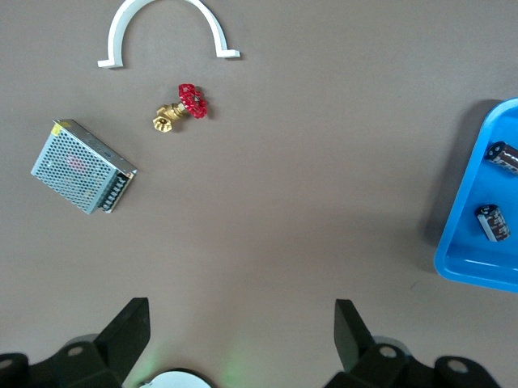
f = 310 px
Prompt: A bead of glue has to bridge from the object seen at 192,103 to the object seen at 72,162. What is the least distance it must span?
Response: 3.2 inches.

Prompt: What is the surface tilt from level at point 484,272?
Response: 66 degrees.

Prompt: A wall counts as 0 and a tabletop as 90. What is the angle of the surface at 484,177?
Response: 89 degrees.

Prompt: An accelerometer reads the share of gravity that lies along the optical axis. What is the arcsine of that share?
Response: 72 degrees.

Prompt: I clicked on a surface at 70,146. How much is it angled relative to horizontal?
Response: 4 degrees.

